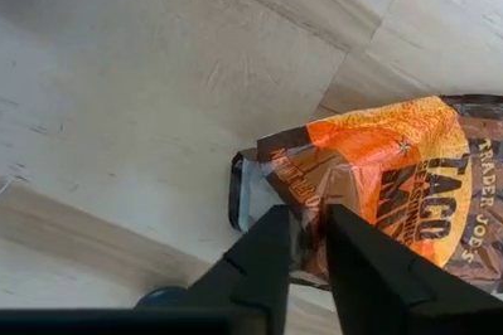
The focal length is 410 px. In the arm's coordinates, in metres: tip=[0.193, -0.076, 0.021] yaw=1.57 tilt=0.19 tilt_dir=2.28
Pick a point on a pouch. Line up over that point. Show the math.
Pouch: pixel (430, 189)
Spot straight below the gripper: (316, 228)
Error right in the image: about 0.041 m
Error up in the image: about 0.004 m
Image right, in the arm's axes = (cos(yaw), sin(yaw)) = (cos(1.57), sin(1.57)) = (0.001, 1.000)
Image up, in the arm's axes = (-sin(yaw), cos(yaw)) = (-1.000, 0.001)
Move = error right * image right + error up * image up = 0.041 * (0.001, 1.000) + 0.004 * (-1.000, 0.001) = (-0.004, 0.041) m
Target = tip + move = (0.193, -0.076) + (-0.004, 0.041) = (0.189, -0.035) m
Length of the move = sqrt((-0.004)^2 + 0.041^2) = 0.041 m
Already lined up (within 0.02 m)? 0.041 >= 0.02, so no
